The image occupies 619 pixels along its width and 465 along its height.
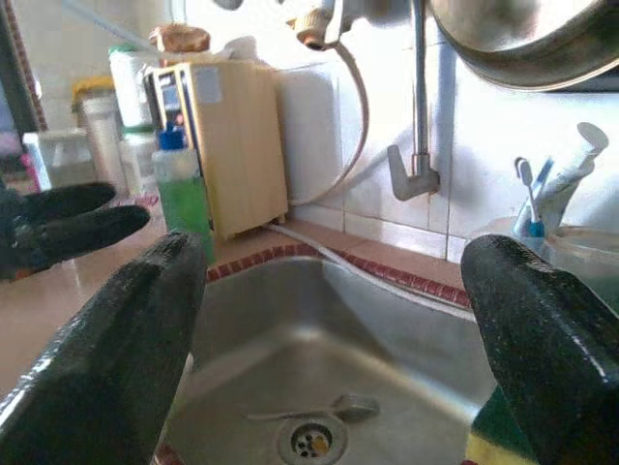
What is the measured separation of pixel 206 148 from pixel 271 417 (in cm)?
39.5

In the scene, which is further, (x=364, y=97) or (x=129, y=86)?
(x=129, y=86)

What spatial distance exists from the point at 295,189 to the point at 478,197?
0.356m

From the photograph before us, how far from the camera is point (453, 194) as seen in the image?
0.510 metres

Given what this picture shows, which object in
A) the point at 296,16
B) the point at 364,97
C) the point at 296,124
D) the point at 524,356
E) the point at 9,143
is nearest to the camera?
the point at 524,356

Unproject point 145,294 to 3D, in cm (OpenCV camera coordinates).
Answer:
(-2.9, 1.2, 6.8)

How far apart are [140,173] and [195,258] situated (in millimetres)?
838

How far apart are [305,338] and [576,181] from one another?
445mm

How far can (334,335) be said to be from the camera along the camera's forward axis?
617 millimetres

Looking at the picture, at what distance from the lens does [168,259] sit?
8.0 cm

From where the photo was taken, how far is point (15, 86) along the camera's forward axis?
0.978 metres

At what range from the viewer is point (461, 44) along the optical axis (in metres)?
0.391

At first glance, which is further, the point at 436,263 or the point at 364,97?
the point at 436,263

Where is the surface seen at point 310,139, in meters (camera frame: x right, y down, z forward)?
(0.000, -0.154, 0.681)

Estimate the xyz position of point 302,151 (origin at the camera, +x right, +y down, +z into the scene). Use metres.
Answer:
(-0.016, -0.136, 0.706)

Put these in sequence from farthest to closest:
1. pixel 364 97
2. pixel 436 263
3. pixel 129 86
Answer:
pixel 129 86, pixel 436 263, pixel 364 97

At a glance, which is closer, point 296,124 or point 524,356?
point 524,356

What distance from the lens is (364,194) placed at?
2.052 feet

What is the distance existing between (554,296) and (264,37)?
0.738 m

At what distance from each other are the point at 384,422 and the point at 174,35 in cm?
70.7

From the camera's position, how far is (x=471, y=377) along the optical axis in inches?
17.47

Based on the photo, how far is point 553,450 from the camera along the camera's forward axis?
66mm

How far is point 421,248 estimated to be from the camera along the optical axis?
0.570m
